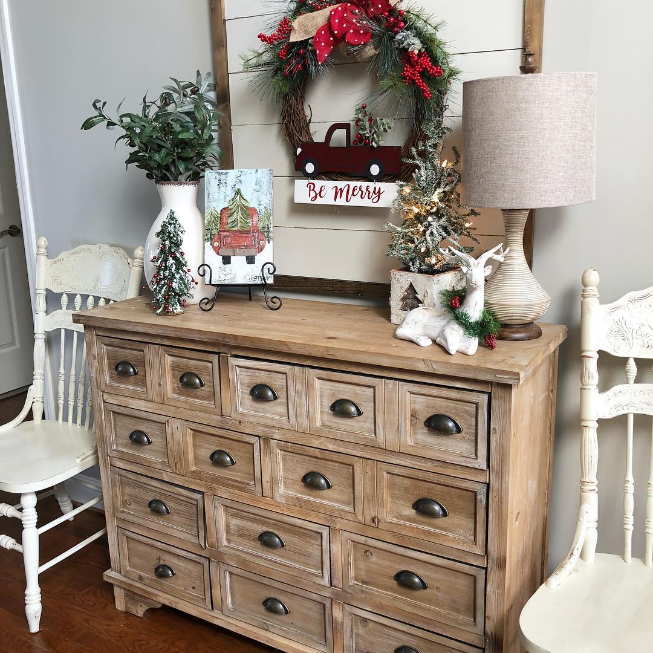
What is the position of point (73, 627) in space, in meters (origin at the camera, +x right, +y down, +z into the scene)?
(-0.79, 0.94, 2.11)

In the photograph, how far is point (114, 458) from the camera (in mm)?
2051

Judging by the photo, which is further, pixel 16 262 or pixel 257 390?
pixel 16 262

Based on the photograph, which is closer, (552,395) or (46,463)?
(552,395)

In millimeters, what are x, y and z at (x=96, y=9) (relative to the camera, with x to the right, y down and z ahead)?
(-787, -1085, 2311)

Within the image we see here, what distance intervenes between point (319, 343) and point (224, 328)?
11.9 inches

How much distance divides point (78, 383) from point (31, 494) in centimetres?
83

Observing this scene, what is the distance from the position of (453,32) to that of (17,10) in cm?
173

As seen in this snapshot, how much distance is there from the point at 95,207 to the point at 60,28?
64 centimetres

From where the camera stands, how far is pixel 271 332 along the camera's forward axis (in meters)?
1.66

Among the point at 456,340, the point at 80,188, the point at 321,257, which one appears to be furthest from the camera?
the point at 80,188

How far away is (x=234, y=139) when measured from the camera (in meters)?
2.11

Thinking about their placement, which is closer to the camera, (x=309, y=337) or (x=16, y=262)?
(x=309, y=337)

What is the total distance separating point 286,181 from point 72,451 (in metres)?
1.13

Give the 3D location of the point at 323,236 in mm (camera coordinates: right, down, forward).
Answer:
(-8, -269, 2012)

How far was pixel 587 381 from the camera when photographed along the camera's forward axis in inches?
60.7

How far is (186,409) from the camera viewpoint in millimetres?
1842

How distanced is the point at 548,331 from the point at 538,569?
0.63 metres

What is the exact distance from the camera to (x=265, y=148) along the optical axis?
2.05m

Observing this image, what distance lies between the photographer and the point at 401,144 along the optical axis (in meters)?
1.82

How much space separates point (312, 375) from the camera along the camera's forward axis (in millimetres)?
1596

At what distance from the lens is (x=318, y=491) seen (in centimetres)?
166

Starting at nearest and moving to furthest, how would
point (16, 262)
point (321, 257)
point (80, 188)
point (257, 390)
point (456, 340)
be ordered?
point (456, 340), point (257, 390), point (321, 257), point (80, 188), point (16, 262)
